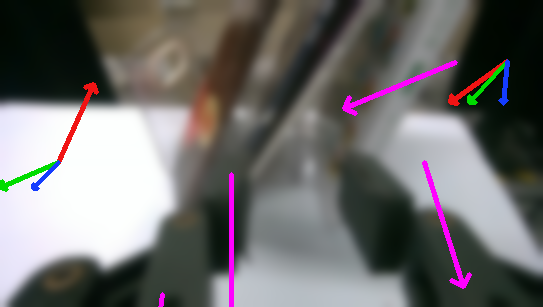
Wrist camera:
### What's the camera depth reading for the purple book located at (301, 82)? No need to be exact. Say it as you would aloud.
one hundred eighty-eight millimetres

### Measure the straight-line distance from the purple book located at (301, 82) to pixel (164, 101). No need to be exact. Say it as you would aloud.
one hundred ninety-four millimetres

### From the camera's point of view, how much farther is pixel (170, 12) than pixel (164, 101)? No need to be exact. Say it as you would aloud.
one thousand one hundred fifty-two millimetres

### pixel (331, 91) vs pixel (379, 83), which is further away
pixel (331, 91)

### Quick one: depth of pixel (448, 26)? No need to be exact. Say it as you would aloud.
one hundred fifty millimetres

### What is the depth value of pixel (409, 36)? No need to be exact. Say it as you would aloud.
one hundred sixty-six millimetres

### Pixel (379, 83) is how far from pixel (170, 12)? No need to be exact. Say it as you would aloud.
one thousand five hundred eighty millimetres

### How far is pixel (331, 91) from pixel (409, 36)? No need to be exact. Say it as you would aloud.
one hundred sixty-three millimetres

